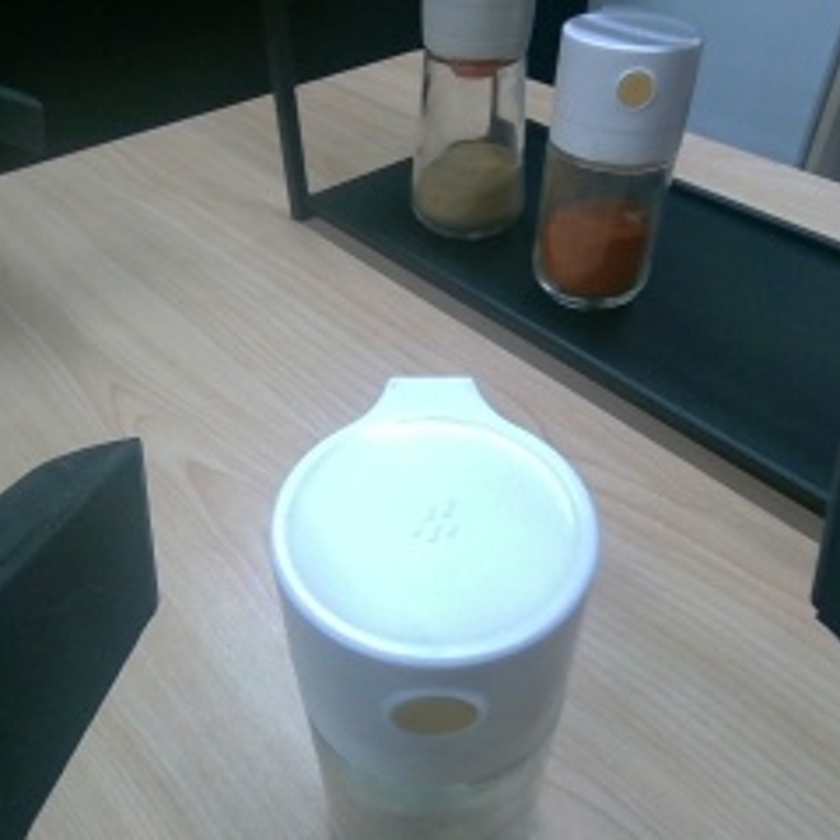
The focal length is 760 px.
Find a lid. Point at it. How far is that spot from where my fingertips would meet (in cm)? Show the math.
Where the fingertips would meet: pixel (479, 465), depth ≈ 11.2 cm
Lid: pixel (628, 47), depth ≈ 31.4 cm
Forward = object depth - fingertip depth = 31.4 - 11.2 = 20.2 cm
Right of the fingertips ≈ 7.8 cm
Down from the fingertips ≈ -16.1 cm
Distance = √(forward² + right² + down²) = √(20.2² + 7.8² + (-16.1)²) = 27.0 cm
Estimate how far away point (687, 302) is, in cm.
43.0
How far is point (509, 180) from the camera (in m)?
0.459
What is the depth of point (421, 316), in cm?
44.0
